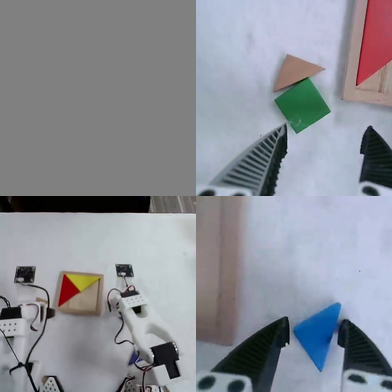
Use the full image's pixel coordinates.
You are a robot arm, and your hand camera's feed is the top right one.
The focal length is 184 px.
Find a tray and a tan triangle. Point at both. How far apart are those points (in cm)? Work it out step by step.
Tray: at (352, 53), depth ≈ 14.7 cm
Tan triangle: at (296, 72), depth ≈ 15.0 cm
Difference in the image plane ≈ 4.7 cm
Depth difference = 15.0 - 14.7 = 0.3 cm
Distance = √(difference in the image plane² + depth difference²) = √(4.7² + 0.3²) = 4.7 cm
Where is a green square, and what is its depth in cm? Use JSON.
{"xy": [302, 105], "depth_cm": 15.2}
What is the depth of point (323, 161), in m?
0.163
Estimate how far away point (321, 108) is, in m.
0.151
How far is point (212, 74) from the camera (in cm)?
16.2
